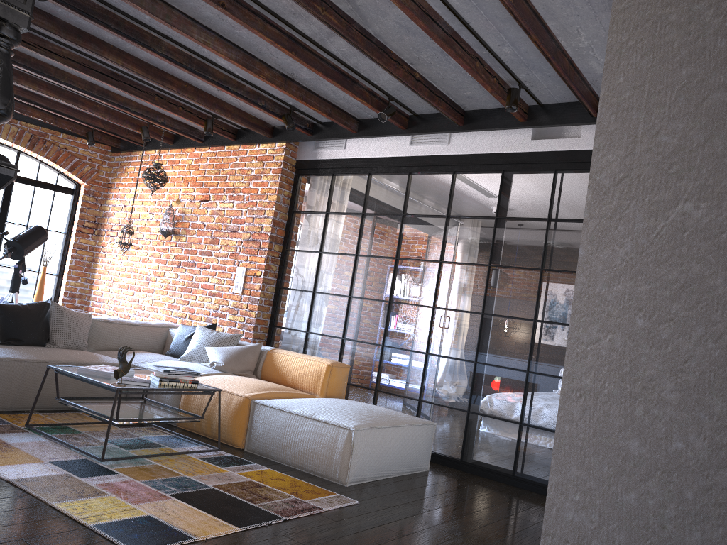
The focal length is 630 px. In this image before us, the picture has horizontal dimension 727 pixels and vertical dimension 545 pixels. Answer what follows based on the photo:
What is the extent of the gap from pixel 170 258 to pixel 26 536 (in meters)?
4.71

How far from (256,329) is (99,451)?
8.01ft

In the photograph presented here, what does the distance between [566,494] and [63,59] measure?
5367 mm

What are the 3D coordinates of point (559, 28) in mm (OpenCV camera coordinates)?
(1075, -1357, 3447)

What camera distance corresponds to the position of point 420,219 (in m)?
5.28

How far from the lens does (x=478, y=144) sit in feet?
16.5

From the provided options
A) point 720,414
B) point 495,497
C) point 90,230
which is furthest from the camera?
point 90,230

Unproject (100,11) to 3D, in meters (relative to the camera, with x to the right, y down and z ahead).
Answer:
(-1.70, -1.71, 4.07)

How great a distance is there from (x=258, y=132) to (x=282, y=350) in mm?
2128

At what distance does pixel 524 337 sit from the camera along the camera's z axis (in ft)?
15.1

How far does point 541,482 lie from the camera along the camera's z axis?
4372 mm

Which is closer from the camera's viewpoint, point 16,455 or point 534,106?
point 16,455

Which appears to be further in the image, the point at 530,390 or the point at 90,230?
the point at 90,230

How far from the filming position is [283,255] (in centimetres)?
610

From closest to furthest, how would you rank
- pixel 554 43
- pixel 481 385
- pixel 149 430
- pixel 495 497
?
1. pixel 554 43
2. pixel 495 497
3. pixel 149 430
4. pixel 481 385

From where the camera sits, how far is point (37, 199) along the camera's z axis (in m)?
40.8

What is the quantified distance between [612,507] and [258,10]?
3.79 m

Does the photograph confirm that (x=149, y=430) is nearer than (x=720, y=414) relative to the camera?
No

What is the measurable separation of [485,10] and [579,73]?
87 cm

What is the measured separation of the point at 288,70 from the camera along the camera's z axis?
4.66m

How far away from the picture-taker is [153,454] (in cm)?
363

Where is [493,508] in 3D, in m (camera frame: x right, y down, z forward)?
(0.78, 1.39, 3.77)

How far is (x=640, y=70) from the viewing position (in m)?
0.64
